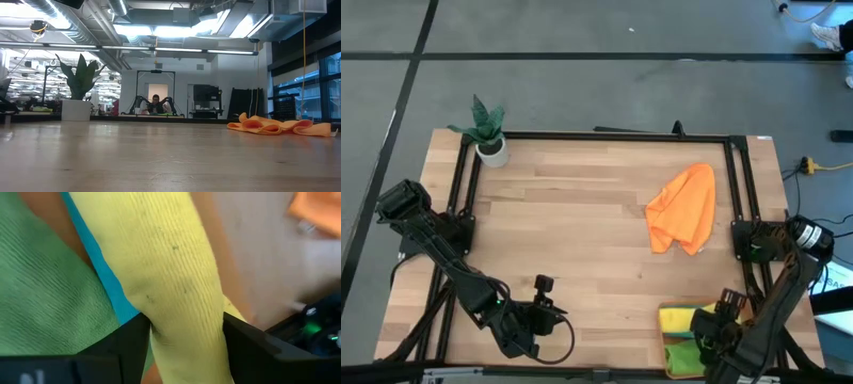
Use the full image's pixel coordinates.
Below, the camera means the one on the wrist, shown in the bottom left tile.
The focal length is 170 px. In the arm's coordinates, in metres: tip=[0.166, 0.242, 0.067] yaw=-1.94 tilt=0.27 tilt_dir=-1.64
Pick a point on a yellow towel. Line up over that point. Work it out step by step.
Yellow towel: pixel (170, 272)
Where the gripper would land: (188, 318)
Gap right in the picture ≈ -0.015 m
Gap up in the picture ≈ 0.033 m
Picture right, in the arm's axes = (cos(yaw), sin(yaw)) = (cos(-1.94), sin(-1.94)) = (-0.361, -0.933)
Picture up, in the arm's axes = (-sin(yaw), cos(yaw)) = (0.933, -0.361)
Move = gap right × picture right + gap up × picture up = -0.015 × (-0.361, -0.933) + 0.033 × (0.933, -0.361) = (0.036, 0.002) m
New position = tip + move = (0.166, 0.242) + (0.036, 0.002) = (0.202, 0.244) m
Length of the move = √(0.036² + 0.002²) = 0.036 m
Lined up before the move (within 0.02 m)? 0.036 ≥ 0.02, so no
